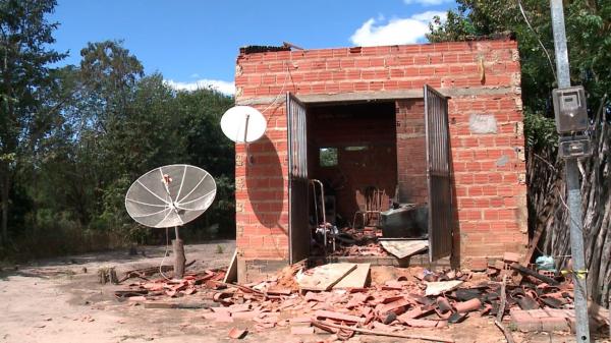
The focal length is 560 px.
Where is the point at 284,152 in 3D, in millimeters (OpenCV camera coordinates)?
(-360, -334, 9680)

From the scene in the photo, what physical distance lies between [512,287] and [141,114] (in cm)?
1929

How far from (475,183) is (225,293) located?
14.6ft

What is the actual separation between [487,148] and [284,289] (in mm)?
4037

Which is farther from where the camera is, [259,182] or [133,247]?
[133,247]

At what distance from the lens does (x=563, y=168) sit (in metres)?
9.28

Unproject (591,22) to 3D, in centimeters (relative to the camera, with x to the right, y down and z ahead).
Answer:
(496, -258, 973)

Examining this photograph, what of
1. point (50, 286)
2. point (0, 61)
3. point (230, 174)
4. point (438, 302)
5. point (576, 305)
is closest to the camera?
point (576, 305)

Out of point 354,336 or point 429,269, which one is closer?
point 354,336

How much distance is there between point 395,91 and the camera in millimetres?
9547

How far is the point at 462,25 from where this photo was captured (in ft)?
52.1

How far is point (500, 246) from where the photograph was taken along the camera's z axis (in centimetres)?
919

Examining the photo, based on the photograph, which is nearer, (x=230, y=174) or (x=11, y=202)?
(x=11, y=202)

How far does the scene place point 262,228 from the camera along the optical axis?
9.66 metres

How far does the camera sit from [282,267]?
9.57m

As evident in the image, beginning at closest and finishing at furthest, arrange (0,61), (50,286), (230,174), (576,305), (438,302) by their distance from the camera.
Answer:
1. (576,305)
2. (438,302)
3. (50,286)
4. (0,61)
5. (230,174)

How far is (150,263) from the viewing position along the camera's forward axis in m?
15.7

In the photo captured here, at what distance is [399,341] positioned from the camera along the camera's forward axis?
6.35 metres

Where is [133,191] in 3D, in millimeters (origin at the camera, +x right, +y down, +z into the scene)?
(-3491, 414, 11414)

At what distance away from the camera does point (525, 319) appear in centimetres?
648

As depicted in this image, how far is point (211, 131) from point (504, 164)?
21.8 m

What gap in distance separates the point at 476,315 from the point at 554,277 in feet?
7.19

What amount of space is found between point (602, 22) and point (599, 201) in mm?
4694
